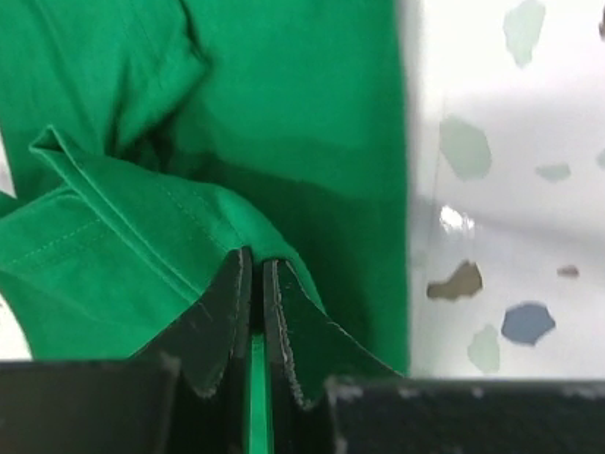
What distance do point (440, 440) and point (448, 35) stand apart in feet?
0.468

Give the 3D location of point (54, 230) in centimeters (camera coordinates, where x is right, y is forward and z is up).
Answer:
(-9.1, 20.7, -0.1)

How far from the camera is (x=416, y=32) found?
160 mm

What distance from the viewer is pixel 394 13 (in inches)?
6.20

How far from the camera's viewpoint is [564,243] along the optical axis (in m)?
0.159

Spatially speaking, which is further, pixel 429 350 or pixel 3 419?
pixel 429 350

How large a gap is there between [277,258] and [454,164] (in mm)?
64

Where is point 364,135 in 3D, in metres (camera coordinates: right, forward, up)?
(0.018, 0.169, 0.027)

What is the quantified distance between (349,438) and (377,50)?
0.142m

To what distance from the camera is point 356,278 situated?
18.8cm

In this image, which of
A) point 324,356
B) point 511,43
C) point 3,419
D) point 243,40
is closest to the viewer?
point 3,419

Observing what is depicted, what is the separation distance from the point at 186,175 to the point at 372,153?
0.240 ft

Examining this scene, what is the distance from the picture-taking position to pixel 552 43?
0.144m

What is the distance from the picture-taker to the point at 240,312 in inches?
3.93

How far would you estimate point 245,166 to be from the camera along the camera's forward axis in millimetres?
193

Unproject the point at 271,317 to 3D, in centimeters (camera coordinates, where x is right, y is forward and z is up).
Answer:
(-0.5, 10.0, -1.5)

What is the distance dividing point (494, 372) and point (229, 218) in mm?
94

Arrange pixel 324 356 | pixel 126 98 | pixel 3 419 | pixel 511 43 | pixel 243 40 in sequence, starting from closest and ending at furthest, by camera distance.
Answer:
pixel 3 419, pixel 324 356, pixel 511 43, pixel 243 40, pixel 126 98

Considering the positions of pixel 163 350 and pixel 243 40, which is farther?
pixel 243 40

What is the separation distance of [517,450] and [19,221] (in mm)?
207

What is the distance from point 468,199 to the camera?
0.169 m

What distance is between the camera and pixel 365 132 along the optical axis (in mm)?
169
